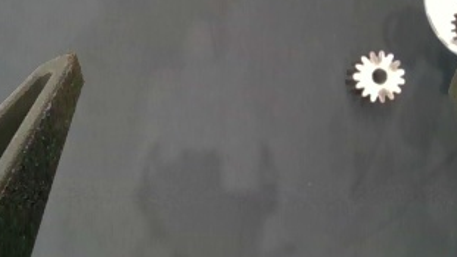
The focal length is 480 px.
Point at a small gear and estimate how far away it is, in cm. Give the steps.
Pixel: (379, 74)
Edges: (353, 77), (403, 77)
Span in the image = 403 − 353 = 50 px
Actual span ≈ 4.9 cm
Distance from the camera = focal length × actual span / span in the image = 480 × 4.9 / 50 = 47.0 cm
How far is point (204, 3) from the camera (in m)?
0.491
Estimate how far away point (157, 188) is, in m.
0.471
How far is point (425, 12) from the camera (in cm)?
50.5
